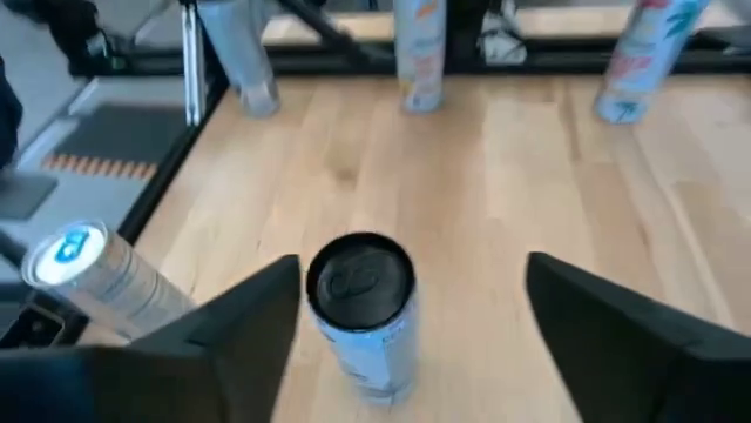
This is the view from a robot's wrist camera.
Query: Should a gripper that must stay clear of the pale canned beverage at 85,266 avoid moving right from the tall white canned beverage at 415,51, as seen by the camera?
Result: no
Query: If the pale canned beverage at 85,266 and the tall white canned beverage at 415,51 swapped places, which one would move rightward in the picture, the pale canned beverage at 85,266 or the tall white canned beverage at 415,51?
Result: the pale canned beverage
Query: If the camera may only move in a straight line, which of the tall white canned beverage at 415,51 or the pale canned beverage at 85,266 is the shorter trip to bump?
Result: the pale canned beverage
